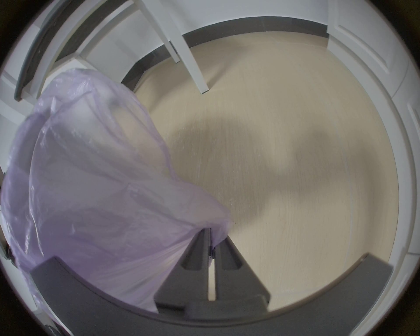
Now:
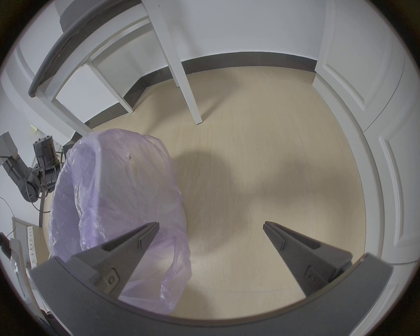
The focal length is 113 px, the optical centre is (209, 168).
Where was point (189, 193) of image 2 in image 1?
[200, 174]
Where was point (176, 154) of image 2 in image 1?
[180, 130]
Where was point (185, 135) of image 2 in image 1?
[190, 107]
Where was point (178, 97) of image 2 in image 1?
[178, 72]
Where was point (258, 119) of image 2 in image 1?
[278, 80]
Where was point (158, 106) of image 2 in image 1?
[157, 85]
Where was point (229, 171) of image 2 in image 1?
[251, 142]
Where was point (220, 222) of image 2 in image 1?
[244, 210]
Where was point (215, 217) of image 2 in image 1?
[236, 205]
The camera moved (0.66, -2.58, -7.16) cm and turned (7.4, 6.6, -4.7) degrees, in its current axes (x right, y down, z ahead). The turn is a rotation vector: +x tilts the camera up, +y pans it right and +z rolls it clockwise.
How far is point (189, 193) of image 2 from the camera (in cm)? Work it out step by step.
Same point in image 1: (200, 174)
Lens distortion: small
Corrected for the turn = (200, 174) rotated by (-7.4, -6.6, 4.7) degrees = (185, 188)
Shift in y = 188 - 193 = -5 px, too small to triangulate
Depth ≈ 30.3 cm
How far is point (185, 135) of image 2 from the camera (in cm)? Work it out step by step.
Same point in image 1: (190, 107)
Lens distortion: too large to triangulate
Depth ≈ 38.4 cm
